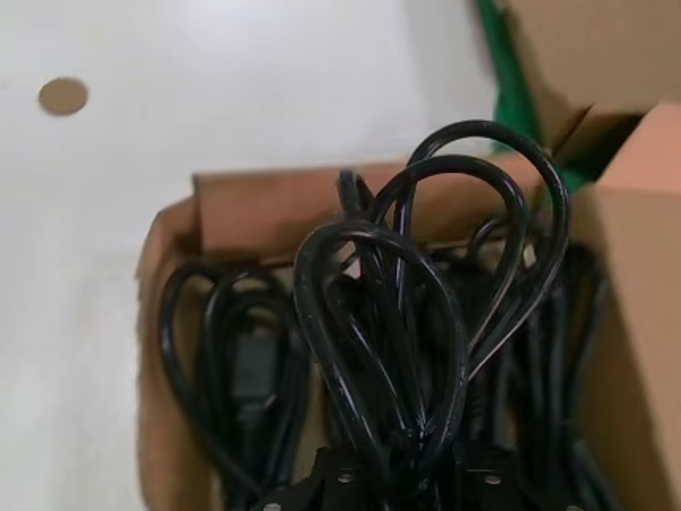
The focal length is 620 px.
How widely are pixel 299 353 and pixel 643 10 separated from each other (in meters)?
0.35

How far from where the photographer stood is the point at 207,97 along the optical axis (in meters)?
0.36

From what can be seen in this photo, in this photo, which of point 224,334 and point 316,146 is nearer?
point 224,334

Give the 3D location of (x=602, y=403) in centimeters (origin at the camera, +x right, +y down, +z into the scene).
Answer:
(12.7, 7.2, 30.0)

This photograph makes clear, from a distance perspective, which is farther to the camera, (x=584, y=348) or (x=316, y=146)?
(x=316, y=146)

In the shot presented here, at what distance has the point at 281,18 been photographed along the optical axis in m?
0.39

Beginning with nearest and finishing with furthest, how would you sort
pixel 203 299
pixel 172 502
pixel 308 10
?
pixel 172 502 < pixel 203 299 < pixel 308 10

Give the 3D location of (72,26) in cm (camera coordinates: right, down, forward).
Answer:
(-16.2, -13.9, 37.3)

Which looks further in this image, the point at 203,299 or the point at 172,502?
the point at 203,299

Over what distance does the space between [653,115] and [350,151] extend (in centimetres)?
16.4

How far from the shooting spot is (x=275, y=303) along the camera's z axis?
301 mm

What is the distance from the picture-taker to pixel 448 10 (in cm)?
40.8

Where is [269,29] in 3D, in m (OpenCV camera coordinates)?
(-0.045, -0.143, 0.387)

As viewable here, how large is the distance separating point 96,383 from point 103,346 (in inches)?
0.68

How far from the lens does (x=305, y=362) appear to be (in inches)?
11.34

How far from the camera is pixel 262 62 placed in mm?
377

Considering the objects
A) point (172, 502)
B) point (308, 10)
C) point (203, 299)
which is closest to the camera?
point (172, 502)

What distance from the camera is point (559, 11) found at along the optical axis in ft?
1.35

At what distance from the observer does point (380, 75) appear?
0.38 metres

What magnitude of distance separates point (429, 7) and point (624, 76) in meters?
0.14

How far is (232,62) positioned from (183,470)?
233mm

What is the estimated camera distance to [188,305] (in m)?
0.30

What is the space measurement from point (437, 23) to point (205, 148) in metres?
0.18
